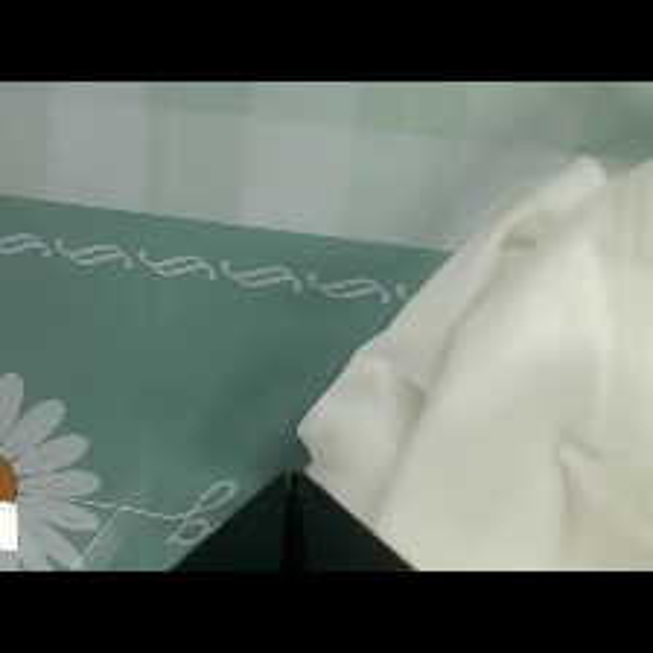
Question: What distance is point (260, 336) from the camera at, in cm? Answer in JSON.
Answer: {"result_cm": 29.8}

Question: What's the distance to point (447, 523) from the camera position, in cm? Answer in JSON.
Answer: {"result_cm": 28.6}

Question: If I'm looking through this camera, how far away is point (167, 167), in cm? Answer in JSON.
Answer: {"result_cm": 28.1}

